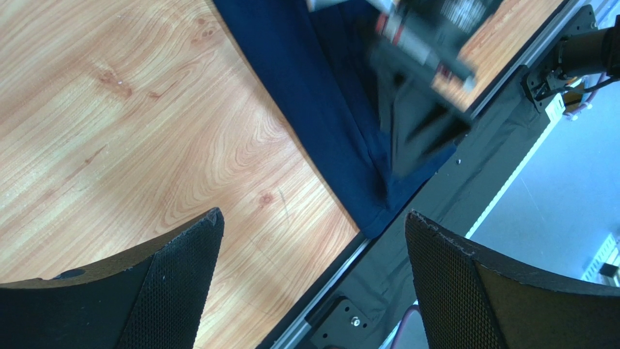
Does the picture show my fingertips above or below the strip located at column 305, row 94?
below
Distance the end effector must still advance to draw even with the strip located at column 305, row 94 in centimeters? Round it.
20
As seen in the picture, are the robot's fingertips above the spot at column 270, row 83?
no
